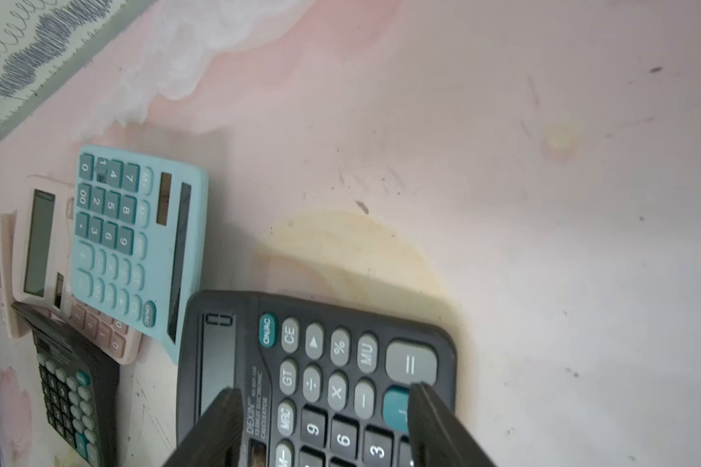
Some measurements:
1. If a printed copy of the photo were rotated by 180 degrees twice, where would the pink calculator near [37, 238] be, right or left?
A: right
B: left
B
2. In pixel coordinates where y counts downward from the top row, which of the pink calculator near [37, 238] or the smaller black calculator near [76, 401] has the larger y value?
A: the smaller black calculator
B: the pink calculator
A
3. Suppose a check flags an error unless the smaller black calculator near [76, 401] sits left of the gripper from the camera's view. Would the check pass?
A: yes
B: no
A
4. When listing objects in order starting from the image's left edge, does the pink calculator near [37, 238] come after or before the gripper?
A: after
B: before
B
